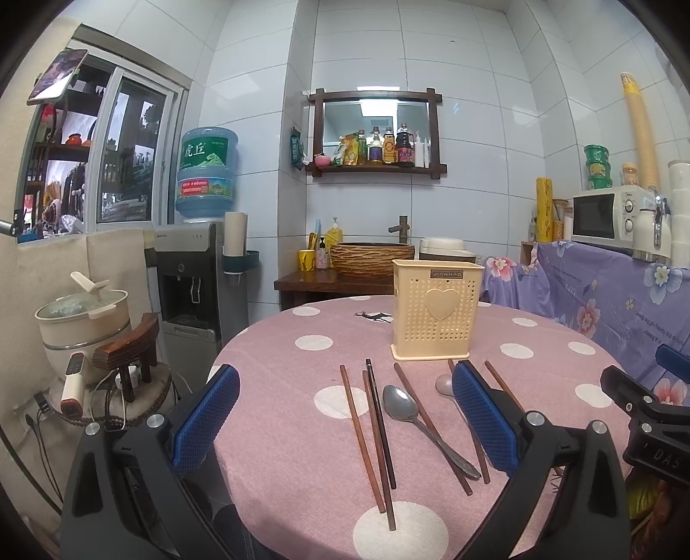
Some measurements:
line length the spot at pixel (519, 335) to the spot at pixel (457, 351) (millimeters): 210
the spot at pixel (552, 192) to the spot at pixel (167, 102) dist (millimeters): 1994
camera range to the spot at pixel (457, 351) (millimeters): 405
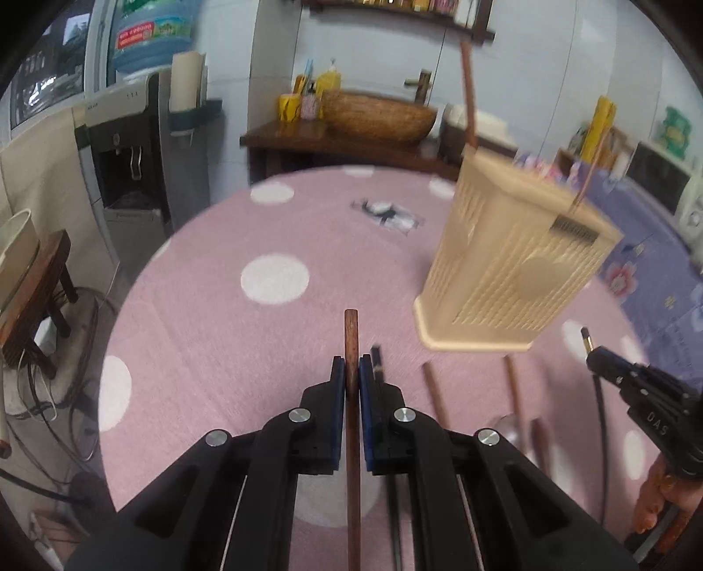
line length the spot at pixel (283, 234) to the spot at pixel (164, 150) (millimeters): 580
the spot at pixel (529, 324) to the spot at pixel (205, 424) dist (millimeters): 278
camera range to the spot at pixel (166, 236) (millimeters): 675
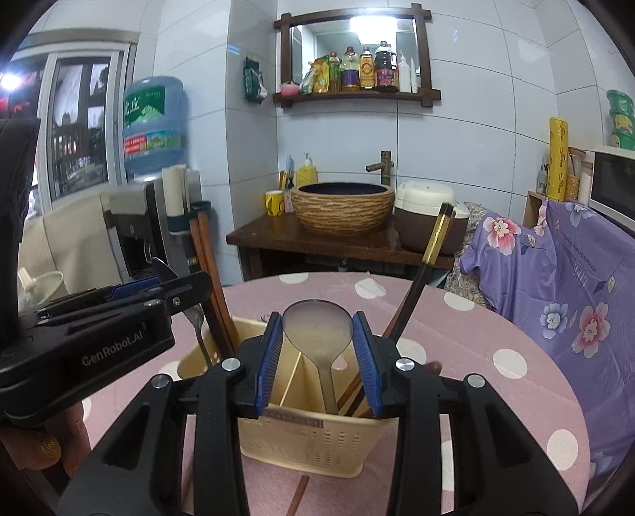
line length the spot at pixel (382, 159) to the spot at pixel (335, 95) (millimeters): 355
the spot at pixel (475, 102) to the spot at pixel (299, 84) dist (millimeters): 847
camera range to the spot at pixel (434, 275) (millimeters): 714
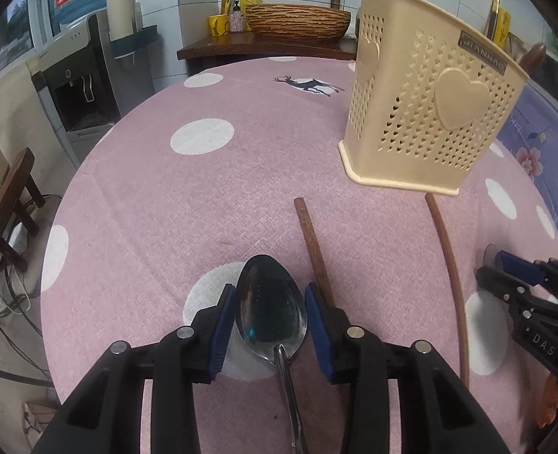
line length the spot at pixel (172, 411) to the spot at pixel (242, 424) (millimeters): 72
the spot at pixel (452, 171) to the spot at pixel (92, 245) dist (millimeters): 316
camera range to the spot at pixel (201, 240) (millimeters): 148
